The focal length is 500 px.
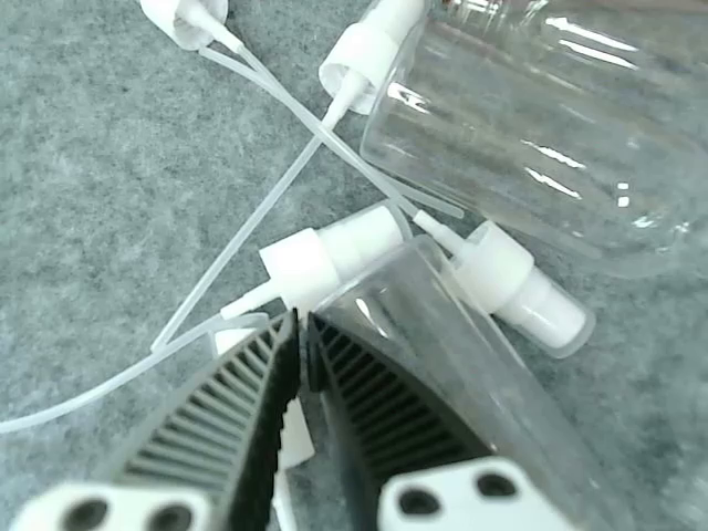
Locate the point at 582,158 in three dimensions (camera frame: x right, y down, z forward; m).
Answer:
(0.063, -0.028, 0.135)

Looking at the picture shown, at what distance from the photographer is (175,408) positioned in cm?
9.6

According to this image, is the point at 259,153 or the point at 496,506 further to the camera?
the point at 259,153

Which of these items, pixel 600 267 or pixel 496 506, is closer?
pixel 496 506

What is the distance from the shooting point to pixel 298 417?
0.13 meters

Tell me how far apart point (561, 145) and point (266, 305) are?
0.09 meters

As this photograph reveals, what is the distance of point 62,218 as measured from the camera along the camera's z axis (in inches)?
5.67

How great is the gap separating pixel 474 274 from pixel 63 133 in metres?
0.12

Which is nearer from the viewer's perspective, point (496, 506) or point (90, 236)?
point (496, 506)

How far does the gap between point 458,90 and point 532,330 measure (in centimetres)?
6.8

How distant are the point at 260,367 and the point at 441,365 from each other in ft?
0.16

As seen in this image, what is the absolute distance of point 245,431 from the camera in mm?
90

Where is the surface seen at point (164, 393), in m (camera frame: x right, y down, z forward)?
(-0.049, 0.036, 0.137)

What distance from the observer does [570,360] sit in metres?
0.14

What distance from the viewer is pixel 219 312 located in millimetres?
141

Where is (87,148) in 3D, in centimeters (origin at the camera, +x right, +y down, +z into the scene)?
(-7.5, -3.3, 14.7)

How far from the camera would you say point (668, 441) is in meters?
0.14

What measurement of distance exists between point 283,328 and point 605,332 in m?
0.09

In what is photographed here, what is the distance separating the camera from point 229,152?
0.15 meters

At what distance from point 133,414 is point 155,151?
7.4cm

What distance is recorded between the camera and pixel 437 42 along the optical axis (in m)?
0.14
